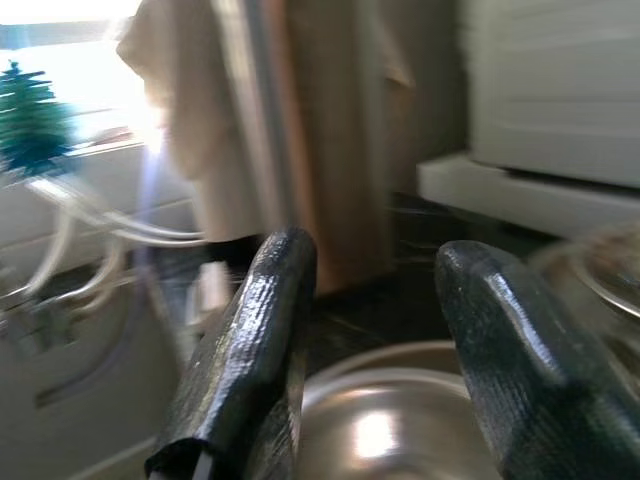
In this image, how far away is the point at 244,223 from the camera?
400mm

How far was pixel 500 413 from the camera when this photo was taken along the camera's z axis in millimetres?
67

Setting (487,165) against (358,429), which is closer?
(358,429)

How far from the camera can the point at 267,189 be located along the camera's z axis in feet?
0.98

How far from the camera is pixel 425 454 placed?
0.17m

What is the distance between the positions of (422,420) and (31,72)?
0.35m

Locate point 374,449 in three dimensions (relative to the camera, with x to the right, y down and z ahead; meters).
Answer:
(0.023, 0.091, 0.169)

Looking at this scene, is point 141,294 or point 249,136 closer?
point 249,136

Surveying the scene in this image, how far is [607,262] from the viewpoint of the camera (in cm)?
23.5

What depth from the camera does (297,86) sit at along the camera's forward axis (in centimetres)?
27.3

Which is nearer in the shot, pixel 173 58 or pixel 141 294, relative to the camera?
pixel 173 58

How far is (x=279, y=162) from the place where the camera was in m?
0.29

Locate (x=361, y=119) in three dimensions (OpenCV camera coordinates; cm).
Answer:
(3.0, -8.5, 29.3)

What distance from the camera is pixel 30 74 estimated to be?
0.955ft

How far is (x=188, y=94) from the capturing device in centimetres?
33.4

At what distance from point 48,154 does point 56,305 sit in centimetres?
11.9

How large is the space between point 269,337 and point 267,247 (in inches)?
1.19

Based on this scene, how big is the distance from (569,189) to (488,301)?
0.41 meters

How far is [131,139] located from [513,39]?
0.42 meters

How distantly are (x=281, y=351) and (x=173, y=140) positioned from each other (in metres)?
0.33

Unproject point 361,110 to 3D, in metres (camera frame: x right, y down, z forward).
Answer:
(0.030, -0.091, 0.291)

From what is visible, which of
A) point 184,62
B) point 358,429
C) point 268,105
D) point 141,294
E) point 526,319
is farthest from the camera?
point 141,294

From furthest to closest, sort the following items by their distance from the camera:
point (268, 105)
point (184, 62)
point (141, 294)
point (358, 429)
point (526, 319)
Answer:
point (141, 294)
point (184, 62)
point (268, 105)
point (358, 429)
point (526, 319)
